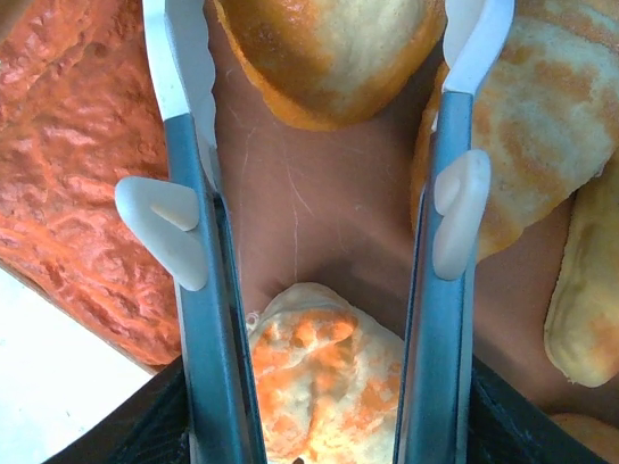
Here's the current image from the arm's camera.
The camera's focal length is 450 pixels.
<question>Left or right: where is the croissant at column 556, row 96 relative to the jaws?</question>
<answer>right</answer>
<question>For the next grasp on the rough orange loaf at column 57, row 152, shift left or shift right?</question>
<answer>left</answer>
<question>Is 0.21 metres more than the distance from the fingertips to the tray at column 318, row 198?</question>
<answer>yes</answer>
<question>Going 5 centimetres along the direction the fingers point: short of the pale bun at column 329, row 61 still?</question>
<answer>yes</answer>
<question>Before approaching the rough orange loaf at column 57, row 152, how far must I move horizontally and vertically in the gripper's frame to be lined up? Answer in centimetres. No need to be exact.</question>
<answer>left: 8 centimetres, up: 3 centimetres</answer>
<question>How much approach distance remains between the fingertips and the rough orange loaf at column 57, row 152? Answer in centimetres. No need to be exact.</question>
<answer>5 centimetres</answer>
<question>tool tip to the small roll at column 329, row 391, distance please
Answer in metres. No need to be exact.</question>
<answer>0.06 metres</answer>
